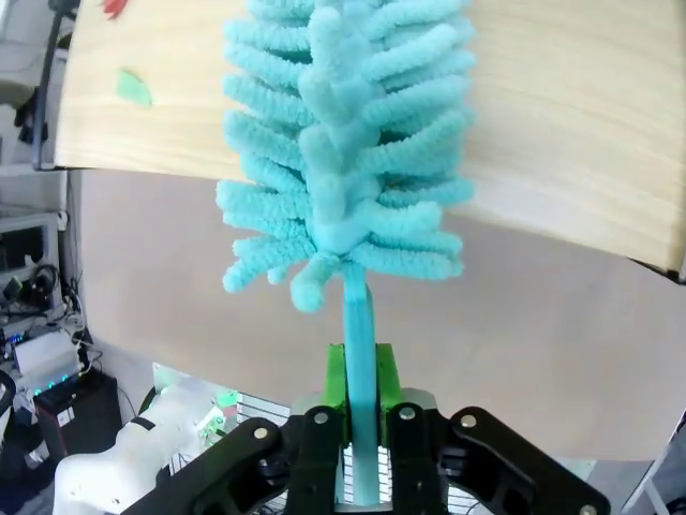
Operator: Which has the larger depth value, the duster at [343, 140] or the top board at [600, 140]? Tell me briefly.
Robot: The top board lies farther out.
Operator: What is the depth value of the surface at [582, 324]? Tell me briefly.
Robot: The surface at [582, 324] sits about 18.6 inches away.
Operator: Check: the surface at [621, 291] nearer than 12 inches to camera? Write 1 for yes and 0 for no.
Robot: 0
Operator: Is distance camera to the surface at [11, 320] smaller than 33 inches? Write 1 for yes and 0 for no.
Robot: 0
Operator: Distance to the surface at [542, 265] exceeds distance to the surface at [486, 33] by how much? Tell me briefly.
Robot: Just about 12.8 inches.
